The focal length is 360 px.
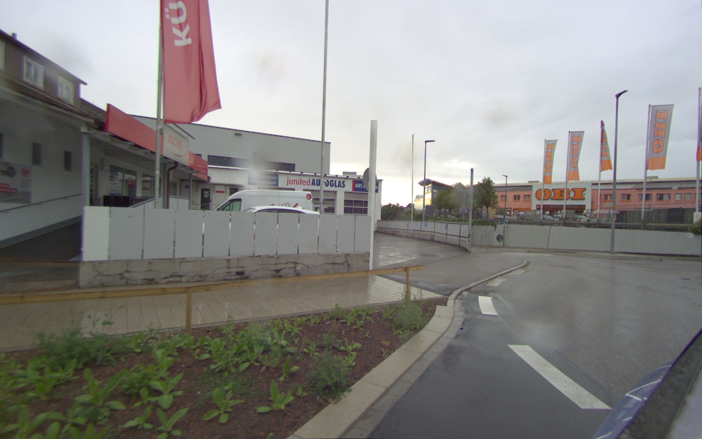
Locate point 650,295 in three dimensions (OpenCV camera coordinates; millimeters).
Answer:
(6502, 1654, 7747)

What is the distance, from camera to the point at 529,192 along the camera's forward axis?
75.9 meters

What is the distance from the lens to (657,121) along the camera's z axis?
84.7ft

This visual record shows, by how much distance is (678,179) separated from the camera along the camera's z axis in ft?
237

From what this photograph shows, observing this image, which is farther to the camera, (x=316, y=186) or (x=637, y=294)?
(x=316, y=186)

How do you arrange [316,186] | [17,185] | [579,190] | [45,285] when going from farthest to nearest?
1. [579,190]
2. [316,186]
3. [17,185]
4. [45,285]

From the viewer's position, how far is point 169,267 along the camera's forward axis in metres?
6.82

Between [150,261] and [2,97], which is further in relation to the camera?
[2,97]

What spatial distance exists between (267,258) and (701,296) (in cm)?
945

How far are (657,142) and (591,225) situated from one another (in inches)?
317

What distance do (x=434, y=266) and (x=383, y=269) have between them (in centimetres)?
202

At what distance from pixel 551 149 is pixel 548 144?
73 centimetres

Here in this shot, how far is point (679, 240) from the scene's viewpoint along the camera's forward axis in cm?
2326

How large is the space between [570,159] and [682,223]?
11932 mm

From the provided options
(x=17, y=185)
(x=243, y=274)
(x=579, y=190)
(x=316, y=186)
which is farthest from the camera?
(x=579, y=190)

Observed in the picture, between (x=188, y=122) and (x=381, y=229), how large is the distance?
87.1ft

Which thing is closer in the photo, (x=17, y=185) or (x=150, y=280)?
(x=150, y=280)

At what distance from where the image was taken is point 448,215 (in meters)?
69.6

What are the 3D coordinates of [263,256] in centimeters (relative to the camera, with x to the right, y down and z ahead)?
(-177, 86, 778)

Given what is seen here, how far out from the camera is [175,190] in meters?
26.7

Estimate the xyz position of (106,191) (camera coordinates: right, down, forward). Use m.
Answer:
(-10.93, -1.03, 16.56)

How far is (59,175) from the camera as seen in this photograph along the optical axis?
451 inches

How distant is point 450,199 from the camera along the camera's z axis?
6486cm
